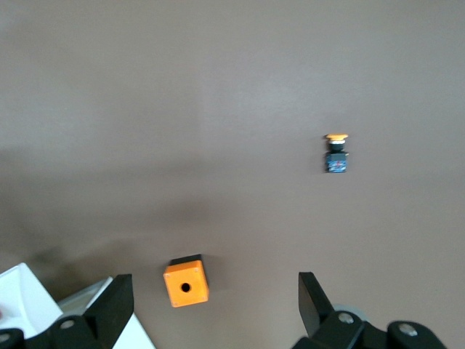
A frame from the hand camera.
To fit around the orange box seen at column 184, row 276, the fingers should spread 81 mm.
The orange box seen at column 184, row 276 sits 566 mm from the camera.
